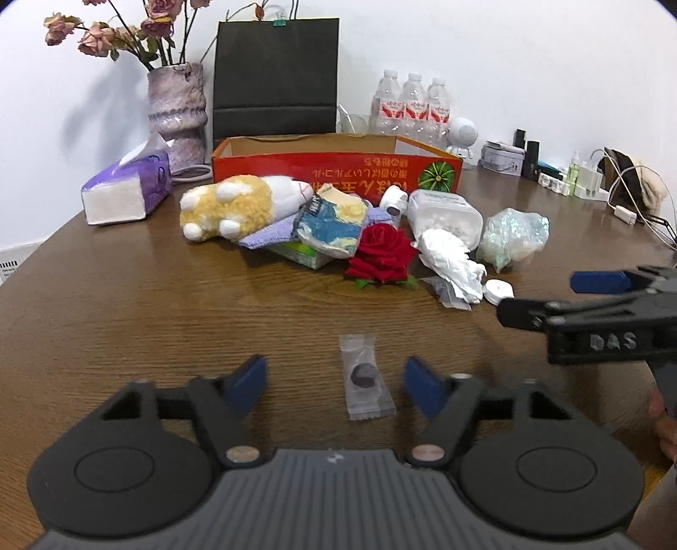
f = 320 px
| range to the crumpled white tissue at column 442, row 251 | 225mm |
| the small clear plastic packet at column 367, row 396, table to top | 17mm |
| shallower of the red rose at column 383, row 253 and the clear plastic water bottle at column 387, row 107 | the red rose |
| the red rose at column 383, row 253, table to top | 37mm |
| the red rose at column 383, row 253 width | 39mm |
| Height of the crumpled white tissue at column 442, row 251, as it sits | 38mm |
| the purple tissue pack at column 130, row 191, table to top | 69mm |
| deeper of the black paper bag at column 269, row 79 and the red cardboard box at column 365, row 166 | the black paper bag |
